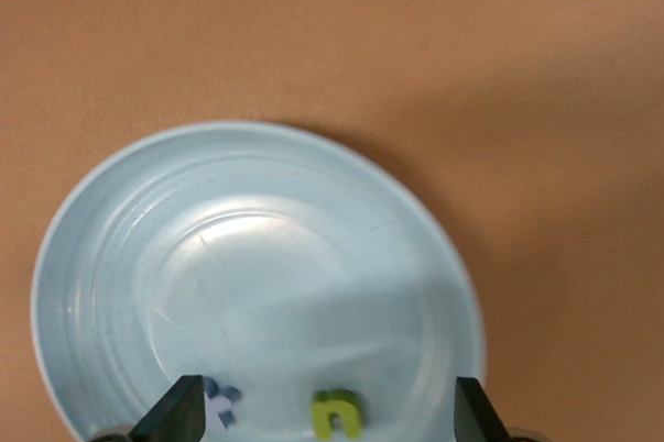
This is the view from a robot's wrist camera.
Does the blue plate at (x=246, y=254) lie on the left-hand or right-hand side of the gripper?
Left

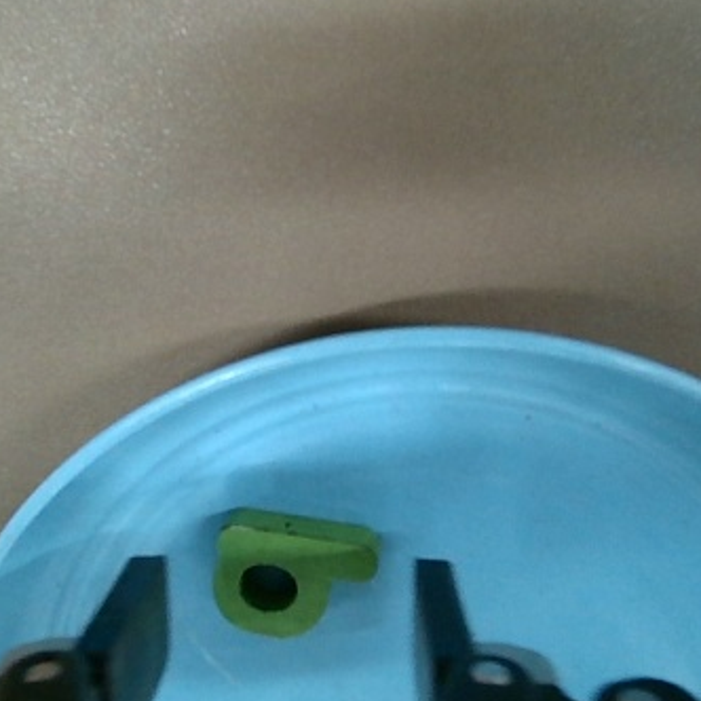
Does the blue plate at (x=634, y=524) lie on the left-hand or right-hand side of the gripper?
Right

